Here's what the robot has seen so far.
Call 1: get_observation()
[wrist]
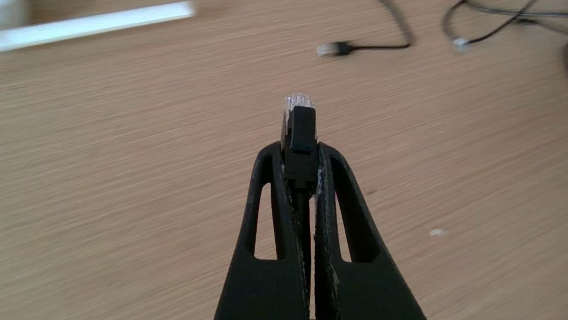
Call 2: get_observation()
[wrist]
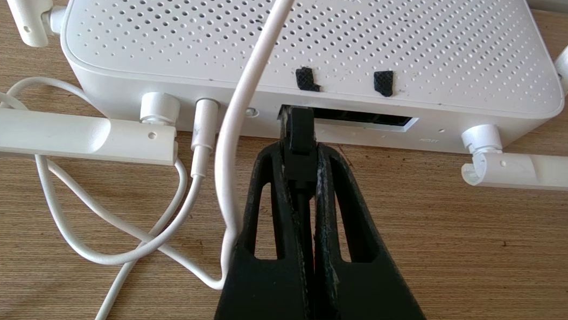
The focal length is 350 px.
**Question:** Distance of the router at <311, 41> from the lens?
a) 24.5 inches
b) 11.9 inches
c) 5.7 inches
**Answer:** c

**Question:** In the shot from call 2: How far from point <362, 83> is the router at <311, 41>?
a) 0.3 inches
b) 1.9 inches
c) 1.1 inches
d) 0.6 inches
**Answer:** c

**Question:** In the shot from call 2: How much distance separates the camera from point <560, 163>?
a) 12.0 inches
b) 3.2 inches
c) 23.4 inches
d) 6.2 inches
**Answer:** d

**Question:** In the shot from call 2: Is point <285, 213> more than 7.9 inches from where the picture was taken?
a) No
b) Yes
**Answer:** a

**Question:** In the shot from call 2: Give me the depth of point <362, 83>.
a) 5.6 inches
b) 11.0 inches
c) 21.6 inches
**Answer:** a

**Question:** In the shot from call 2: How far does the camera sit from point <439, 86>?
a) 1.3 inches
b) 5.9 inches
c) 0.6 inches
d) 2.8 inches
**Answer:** b

